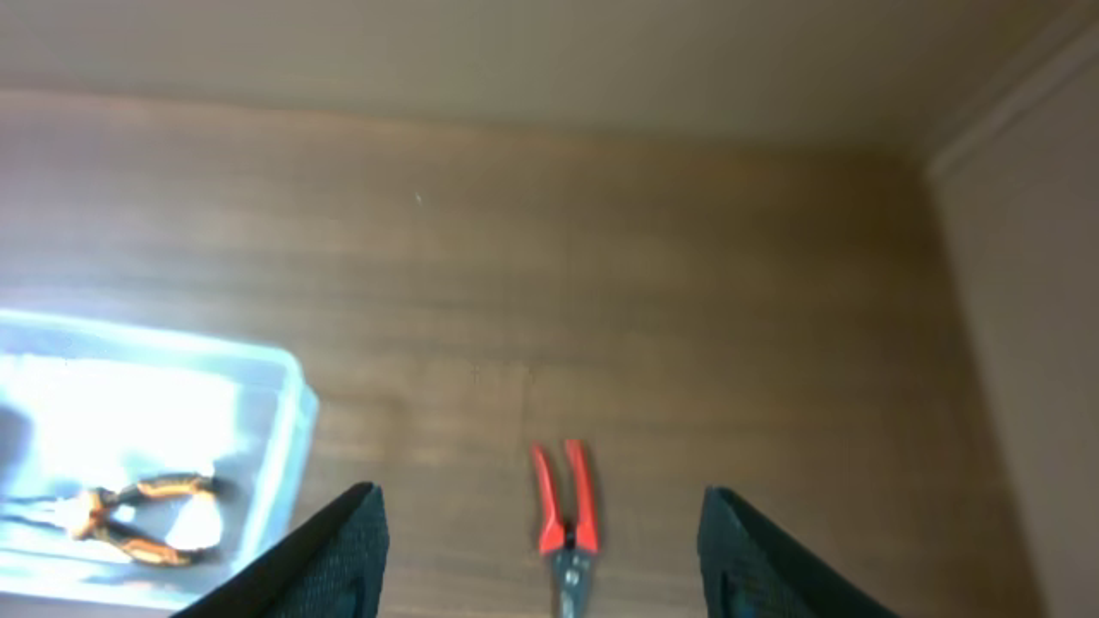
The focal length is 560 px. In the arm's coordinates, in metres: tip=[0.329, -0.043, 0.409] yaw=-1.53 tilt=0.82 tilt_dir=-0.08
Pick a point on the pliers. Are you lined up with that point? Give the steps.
Pliers: pixel (570, 538)
Spot straight below the gripper: (485, 527)
Gap right in the image ≈ 0.075 m
Gap up in the image ≈ -0.008 m
Image right, in the arm's axes = (cos(yaw), sin(yaw)) = (cos(-1.53), sin(-1.53)) = (0.041, -0.999)
Image up, in the arm's axes = (-sin(yaw), cos(yaw)) = (0.999, 0.041)
Move = gap right × image right + gap up × image up = 0.075 × (0.041, -0.999) + (-0.008) × (0.999, 0.041) = (-0.005, -0.075) m
New position = tip + move = (0.329, -0.043) + (-0.005, -0.075) = (0.324, -0.118) m
Distance to move = √((-0.005)² + (-0.075)²) = 0.075 m
Lined up (within 0.02 m)? 0.075 ≥ 0.02, so no
